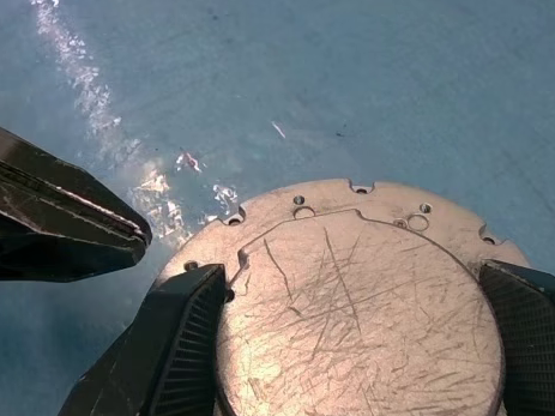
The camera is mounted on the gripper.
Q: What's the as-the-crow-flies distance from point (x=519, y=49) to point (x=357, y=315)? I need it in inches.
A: 7.2 in.
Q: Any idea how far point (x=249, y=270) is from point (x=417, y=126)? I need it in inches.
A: 4.7 in.
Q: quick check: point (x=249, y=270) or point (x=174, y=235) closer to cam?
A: Point (x=249, y=270).
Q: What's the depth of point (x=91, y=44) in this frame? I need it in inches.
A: 9.3 in.
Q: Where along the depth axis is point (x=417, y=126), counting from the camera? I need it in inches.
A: 7.5 in.
